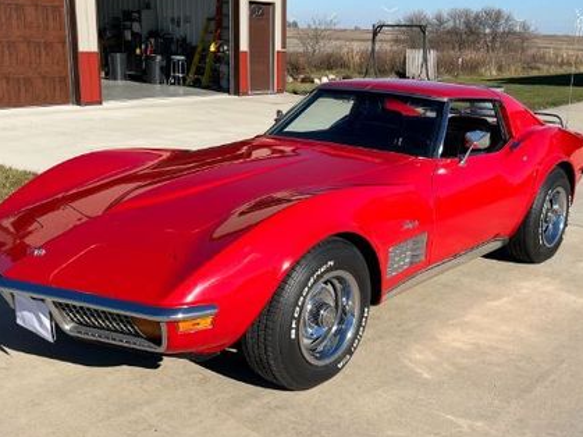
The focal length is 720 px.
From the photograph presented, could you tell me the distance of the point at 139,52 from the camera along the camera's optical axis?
72.1 feet

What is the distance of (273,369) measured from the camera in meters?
3.07

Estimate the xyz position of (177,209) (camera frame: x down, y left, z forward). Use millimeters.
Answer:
(-41, 527, 3386)

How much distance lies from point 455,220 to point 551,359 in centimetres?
93

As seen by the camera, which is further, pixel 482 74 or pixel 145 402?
pixel 482 74

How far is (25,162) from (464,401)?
7.06 m

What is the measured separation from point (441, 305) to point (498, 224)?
2.20ft

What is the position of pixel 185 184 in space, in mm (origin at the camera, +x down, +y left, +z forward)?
(-173, 536, 3715)

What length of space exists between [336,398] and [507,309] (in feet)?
5.04

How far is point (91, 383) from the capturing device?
335cm

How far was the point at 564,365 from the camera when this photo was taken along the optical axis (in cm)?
356

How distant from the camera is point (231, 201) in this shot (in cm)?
341

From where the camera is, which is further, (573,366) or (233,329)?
(573,366)

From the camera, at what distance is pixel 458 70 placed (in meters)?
28.5

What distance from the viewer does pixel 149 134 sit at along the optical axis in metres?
11.5

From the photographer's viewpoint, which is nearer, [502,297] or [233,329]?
[233,329]

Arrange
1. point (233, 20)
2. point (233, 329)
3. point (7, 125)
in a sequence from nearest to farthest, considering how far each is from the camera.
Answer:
1. point (233, 329)
2. point (7, 125)
3. point (233, 20)

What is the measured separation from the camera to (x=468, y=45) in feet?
129

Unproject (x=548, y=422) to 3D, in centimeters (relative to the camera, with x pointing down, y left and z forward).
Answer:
(87, -110, 302)

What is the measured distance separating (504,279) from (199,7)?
17.2m

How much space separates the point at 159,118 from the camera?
13628 mm

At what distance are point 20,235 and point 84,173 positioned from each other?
886 millimetres

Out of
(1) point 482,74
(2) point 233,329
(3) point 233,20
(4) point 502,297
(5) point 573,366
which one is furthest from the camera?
(1) point 482,74
